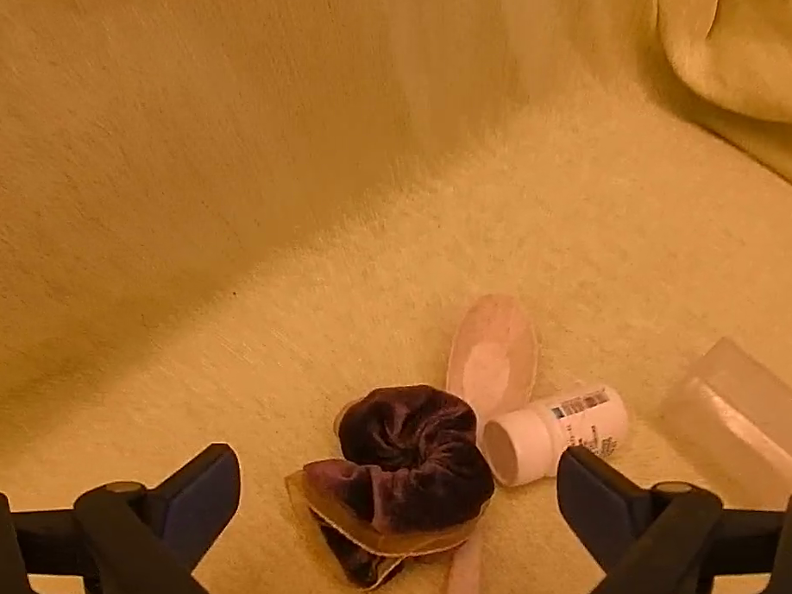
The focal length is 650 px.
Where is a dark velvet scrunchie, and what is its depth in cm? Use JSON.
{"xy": [410, 488], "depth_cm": 17.2}
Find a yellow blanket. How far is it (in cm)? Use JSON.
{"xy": [151, 94], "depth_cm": 18.3}
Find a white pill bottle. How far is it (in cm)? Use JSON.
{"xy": [525, 441], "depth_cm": 20.0}
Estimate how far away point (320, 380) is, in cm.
24.2
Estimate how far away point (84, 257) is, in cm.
19.6
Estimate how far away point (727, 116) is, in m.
0.416
